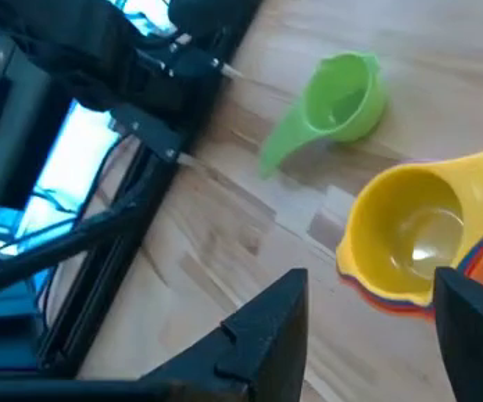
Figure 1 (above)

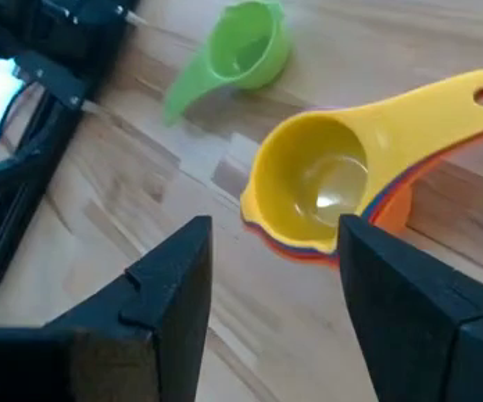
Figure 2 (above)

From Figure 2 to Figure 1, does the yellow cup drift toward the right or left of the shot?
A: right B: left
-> A
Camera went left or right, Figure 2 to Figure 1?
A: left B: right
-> A
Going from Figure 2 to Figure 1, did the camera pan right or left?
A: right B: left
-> B
